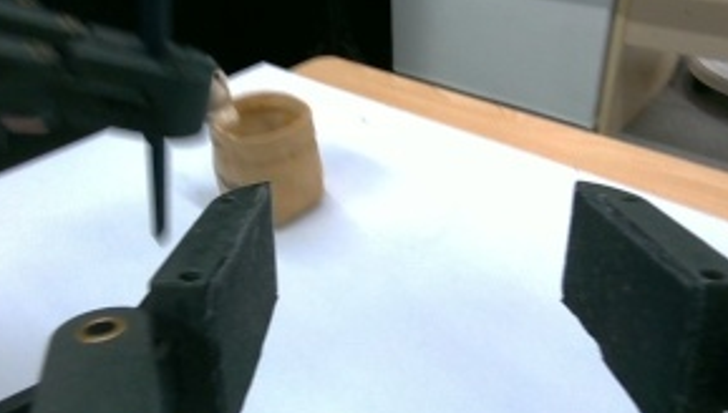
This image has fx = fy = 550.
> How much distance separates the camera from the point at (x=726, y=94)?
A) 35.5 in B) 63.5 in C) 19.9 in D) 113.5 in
B) 63.5 in
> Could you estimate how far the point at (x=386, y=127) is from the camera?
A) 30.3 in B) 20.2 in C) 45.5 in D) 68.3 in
B) 20.2 in
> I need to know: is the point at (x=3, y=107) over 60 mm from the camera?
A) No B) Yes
B) Yes
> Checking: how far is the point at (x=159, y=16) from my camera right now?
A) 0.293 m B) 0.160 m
B) 0.160 m
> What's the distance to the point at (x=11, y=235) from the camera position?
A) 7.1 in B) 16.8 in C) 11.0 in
B) 16.8 in
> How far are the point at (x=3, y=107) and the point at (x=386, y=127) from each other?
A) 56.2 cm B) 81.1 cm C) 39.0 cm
C) 39.0 cm
